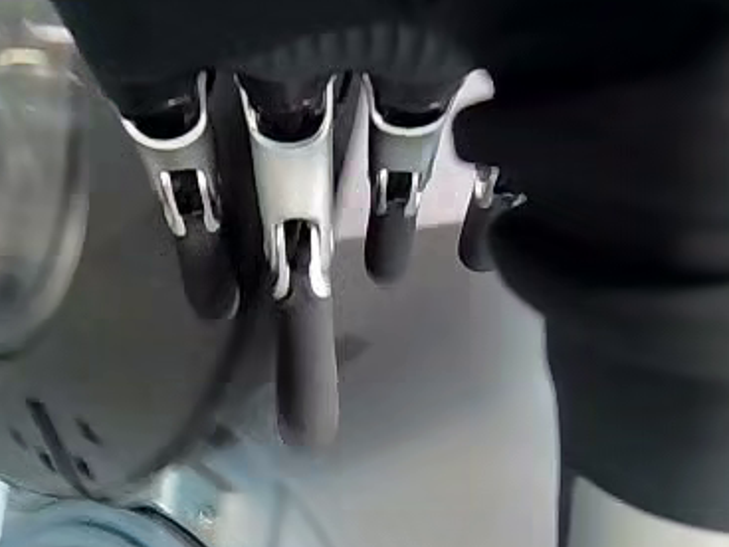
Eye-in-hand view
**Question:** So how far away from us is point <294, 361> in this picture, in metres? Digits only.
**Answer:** 0.139

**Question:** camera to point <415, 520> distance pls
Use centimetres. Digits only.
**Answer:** 21.9

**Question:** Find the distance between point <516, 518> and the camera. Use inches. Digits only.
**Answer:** 7.9

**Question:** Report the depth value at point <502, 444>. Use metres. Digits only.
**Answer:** 0.211

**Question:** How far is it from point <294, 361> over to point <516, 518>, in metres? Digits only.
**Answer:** 0.111

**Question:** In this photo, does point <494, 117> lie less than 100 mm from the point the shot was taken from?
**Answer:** Yes

